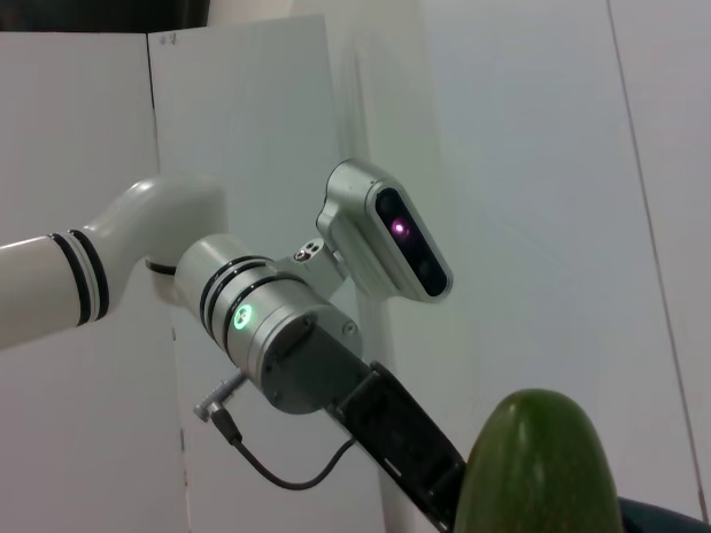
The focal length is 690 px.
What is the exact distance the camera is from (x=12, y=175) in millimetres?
1208

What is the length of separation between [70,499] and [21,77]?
742 mm

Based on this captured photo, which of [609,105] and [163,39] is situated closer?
[609,105]

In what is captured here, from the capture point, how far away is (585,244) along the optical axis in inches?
24.58

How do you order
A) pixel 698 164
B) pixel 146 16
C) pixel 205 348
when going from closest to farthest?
pixel 698 164 → pixel 205 348 → pixel 146 16

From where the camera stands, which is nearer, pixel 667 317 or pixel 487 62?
pixel 667 317

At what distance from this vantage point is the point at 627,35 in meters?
0.556

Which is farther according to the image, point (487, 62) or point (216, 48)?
point (216, 48)

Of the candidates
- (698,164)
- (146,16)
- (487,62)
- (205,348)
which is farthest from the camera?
(146,16)

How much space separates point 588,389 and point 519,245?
0.558ft

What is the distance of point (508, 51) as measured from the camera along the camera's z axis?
28.55 inches

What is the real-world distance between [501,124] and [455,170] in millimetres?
119

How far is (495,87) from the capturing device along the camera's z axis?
2.472 ft

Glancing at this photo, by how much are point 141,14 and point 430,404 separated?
8.981 feet

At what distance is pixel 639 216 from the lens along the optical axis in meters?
0.558

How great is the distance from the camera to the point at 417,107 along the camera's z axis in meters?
0.959

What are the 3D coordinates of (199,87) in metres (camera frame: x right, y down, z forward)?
(-0.284, -0.326, 1.278)

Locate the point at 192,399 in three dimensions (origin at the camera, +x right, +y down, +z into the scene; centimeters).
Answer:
(-28.3, 23.0, 121.5)

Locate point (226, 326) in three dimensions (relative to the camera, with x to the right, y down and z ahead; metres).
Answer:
(-0.063, 0.030, 0.343)

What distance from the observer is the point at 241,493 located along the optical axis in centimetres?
121.4

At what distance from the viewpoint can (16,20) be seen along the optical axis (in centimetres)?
302.1

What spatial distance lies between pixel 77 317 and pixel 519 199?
1.553ft

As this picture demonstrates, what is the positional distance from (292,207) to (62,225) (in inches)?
15.51
